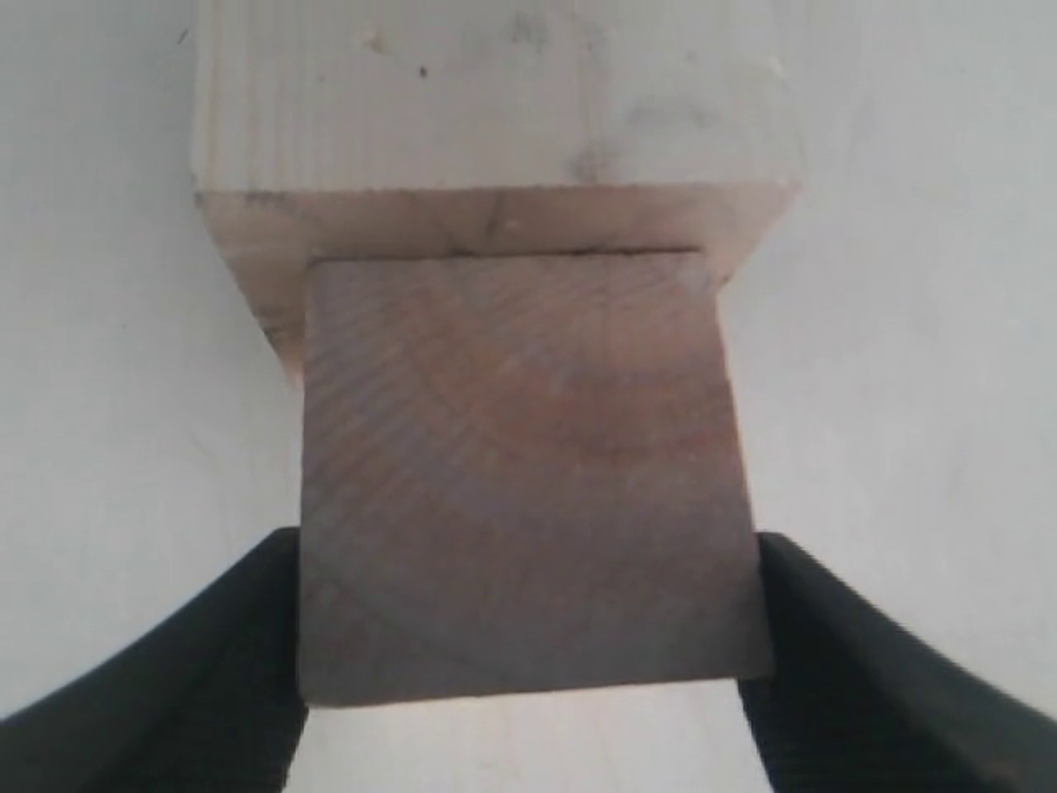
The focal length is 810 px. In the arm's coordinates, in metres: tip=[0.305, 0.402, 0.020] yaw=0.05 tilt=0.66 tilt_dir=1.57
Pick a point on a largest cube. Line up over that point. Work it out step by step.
Largest cube: at (497, 116)
Spot straight below the gripper: (522, 581)
Gap right in the picture ≈ -0.006 m
Gap up in the picture ≈ 0.051 m
Picture right, in the arm's axes = (cos(yaw), sin(yaw)) = (cos(0.05), sin(0.05)) = (0.999, 0.050)
Picture up, in the arm's axes = (-sin(yaw), cos(yaw)) = (-0.050, 0.999)
Move = gap right * picture right + gap up * picture up = -0.006 * (0.999, 0.050) + 0.051 * (-0.050, 0.999) = (-0.009, 0.051) m
Goal = tip + move = (0.305, 0.402) + (-0.009, 0.051) = (0.296, 0.453) m
Length of the move = sqrt((-0.009)^2 + 0.051^2) = 0.052 m
Lined up before the move (within 0.02 m)? 0.052 >= 0.02, so no
